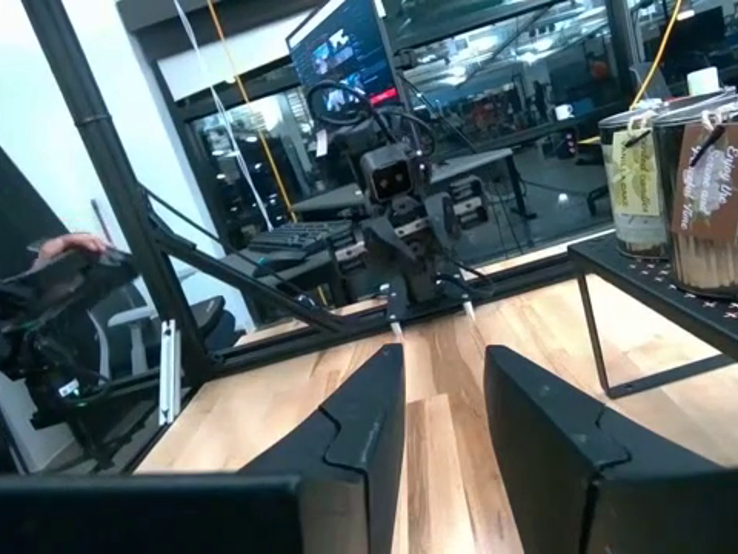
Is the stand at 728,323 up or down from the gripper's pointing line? For pointing at the stand at 728,323, the required vertical shift in the gripper frame is down.
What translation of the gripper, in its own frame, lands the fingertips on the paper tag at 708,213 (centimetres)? 13.2 cm to the right, 0.3 cm up and 13.4 cm forward, gripper frame.
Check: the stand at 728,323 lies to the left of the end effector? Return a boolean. false
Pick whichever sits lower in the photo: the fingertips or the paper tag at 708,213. The fingertips are lower in the photo.
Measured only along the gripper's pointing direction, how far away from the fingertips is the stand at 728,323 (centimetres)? Around 10.9 cm to go.
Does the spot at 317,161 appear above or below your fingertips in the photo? In the photo, the spot at 317,161 is above the fingertips.
